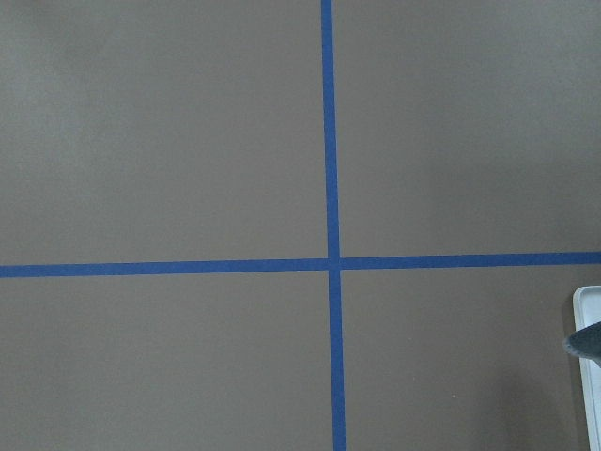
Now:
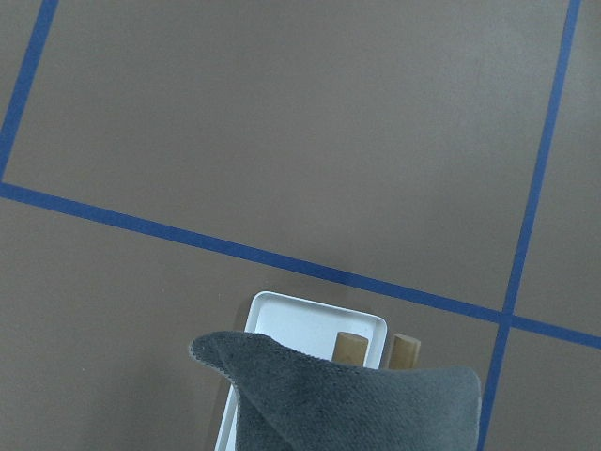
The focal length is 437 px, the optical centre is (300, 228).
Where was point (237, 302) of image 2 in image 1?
[558, 303]
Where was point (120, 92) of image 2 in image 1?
[403, 159]
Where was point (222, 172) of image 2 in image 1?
[504, 197]
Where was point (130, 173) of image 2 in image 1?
[433, 221]
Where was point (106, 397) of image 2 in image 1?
[480, 416]
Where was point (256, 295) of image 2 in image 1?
[576, 293]
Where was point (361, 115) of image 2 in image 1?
[600, 111]
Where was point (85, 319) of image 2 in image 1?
[440, 352]
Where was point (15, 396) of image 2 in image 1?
[407, 434]
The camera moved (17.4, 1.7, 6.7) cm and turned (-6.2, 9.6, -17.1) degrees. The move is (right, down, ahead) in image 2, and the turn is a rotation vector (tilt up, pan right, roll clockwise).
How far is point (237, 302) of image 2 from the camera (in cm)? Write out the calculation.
Same point in image 1: (558, 303)
Lens distortion: small
Corrected for the turn = (558, 303) rotated by (6.2, -9.6, 17.1) degrees = (442, 307)
Parallax in x = 442 - 237 = 205 px
Pixels from centre = 442 - 300 = 142 px
Depth = (focal length × move right - pixels from centre × move ahead) / parallax = (437 × 17.4 - 142 × 6.7) / 205 = (7603.8 - 951.4) / 205 = 6652.4 / 205 = 32.5 cm
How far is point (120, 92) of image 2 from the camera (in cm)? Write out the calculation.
Same point in image 1: (403, 159)
Lens distortion: small
Corrected for the turn = (403, 159) rotated by (6.2, -9.6, 17.1) degrees = (353, 135)
Parallax in x = 353 - 120 = 233 px
Pixels from centre = 353 - 300 = 53 px
Depth = (focal length × move right - pixels from centre × move ahead) / parallax = (437 × 17.4 - 53 × 6.7) / 233 = (7603.8 - 355.1) / 233 = 7248.7 / 233 = 31.1 cm
